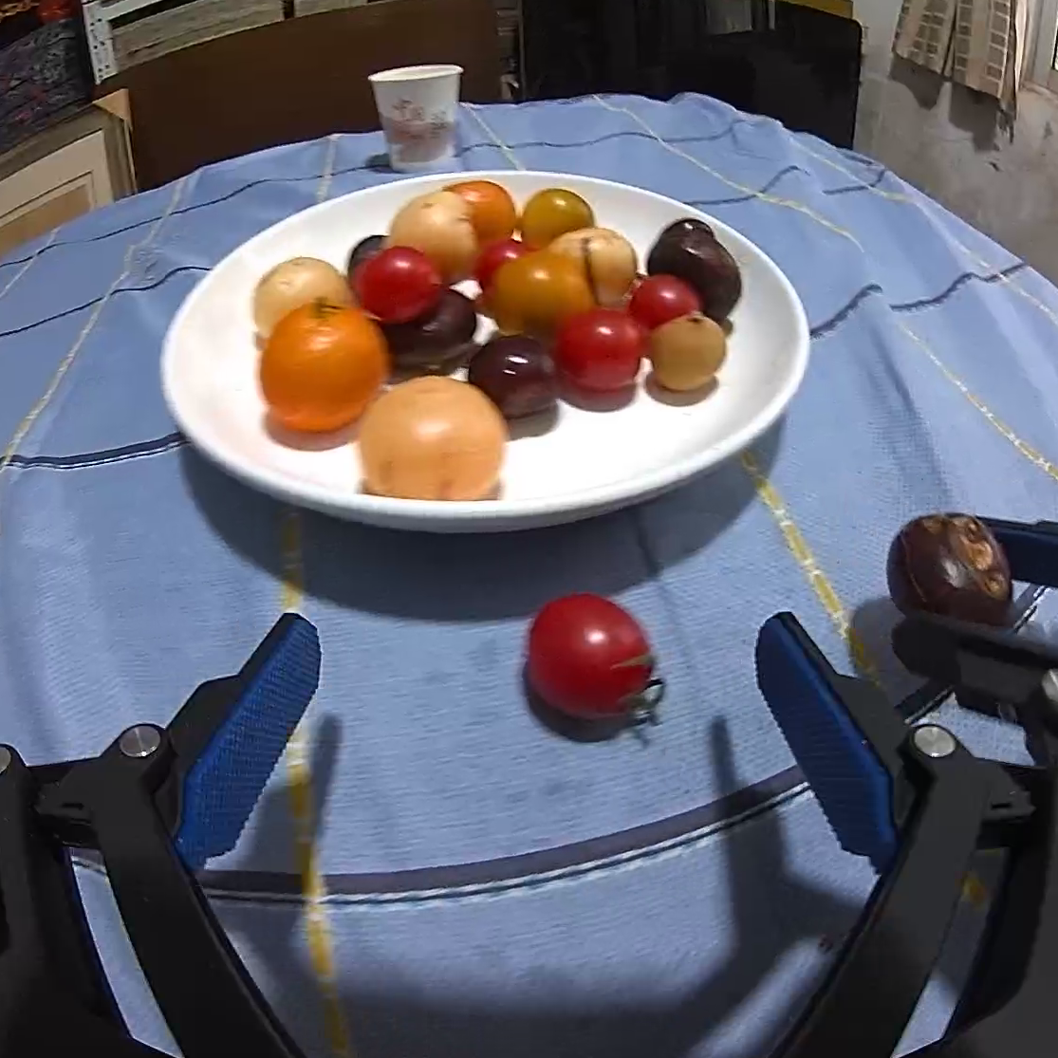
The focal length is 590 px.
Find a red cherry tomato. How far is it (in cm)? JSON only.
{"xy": [589, 662], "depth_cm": 12.4}
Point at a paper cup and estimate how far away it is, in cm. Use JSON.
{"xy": [415, 98], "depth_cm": 37.2}
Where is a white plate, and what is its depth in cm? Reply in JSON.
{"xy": [594, 461], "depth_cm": 18.7}
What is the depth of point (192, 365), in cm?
18.8
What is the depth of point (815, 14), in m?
1.052
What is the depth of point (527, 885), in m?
0.107
